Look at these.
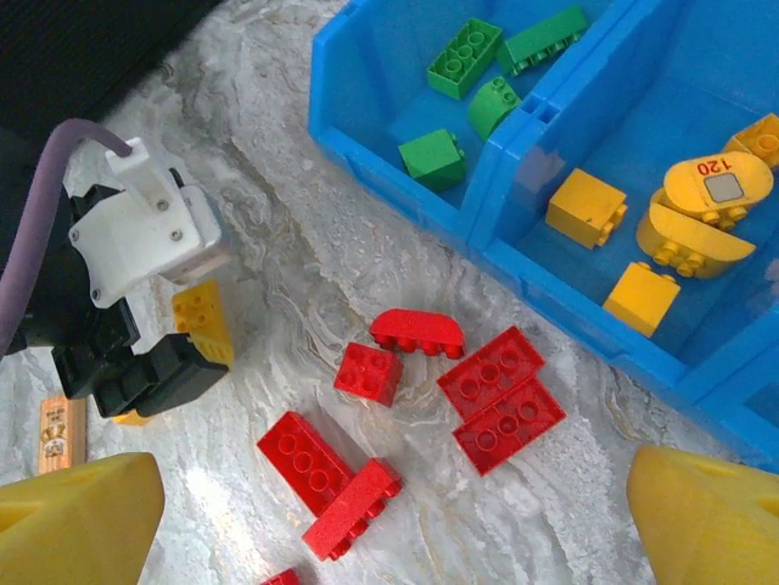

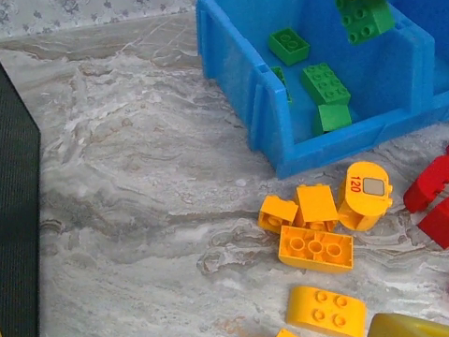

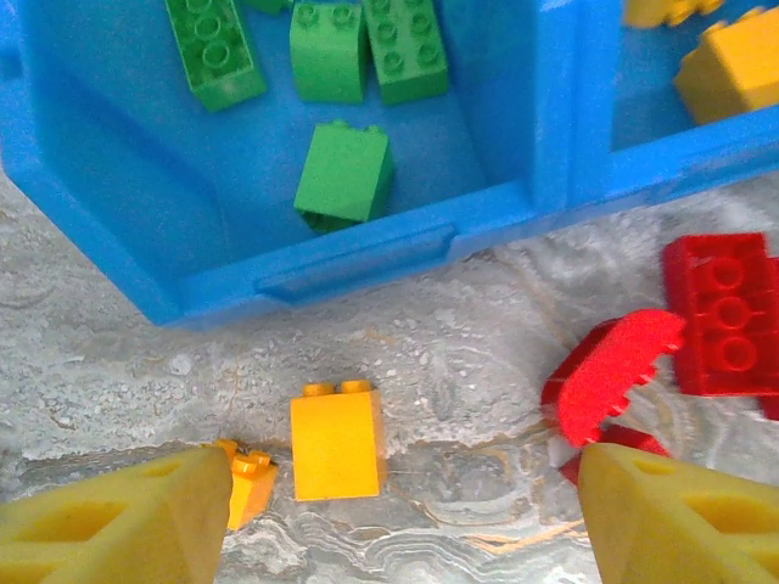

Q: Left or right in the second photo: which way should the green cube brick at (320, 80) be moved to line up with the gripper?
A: left
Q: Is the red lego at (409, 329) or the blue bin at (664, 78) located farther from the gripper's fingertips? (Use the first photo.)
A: blue bin
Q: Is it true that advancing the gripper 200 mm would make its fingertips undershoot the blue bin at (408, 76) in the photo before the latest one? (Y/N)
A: Y.
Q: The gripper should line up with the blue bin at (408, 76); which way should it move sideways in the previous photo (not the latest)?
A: right
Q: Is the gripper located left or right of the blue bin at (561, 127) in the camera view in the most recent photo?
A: left
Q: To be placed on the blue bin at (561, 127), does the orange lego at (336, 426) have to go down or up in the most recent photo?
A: up
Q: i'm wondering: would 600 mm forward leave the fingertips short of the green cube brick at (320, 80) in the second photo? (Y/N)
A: N.
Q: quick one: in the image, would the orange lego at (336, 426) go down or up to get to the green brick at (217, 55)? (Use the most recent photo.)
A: up
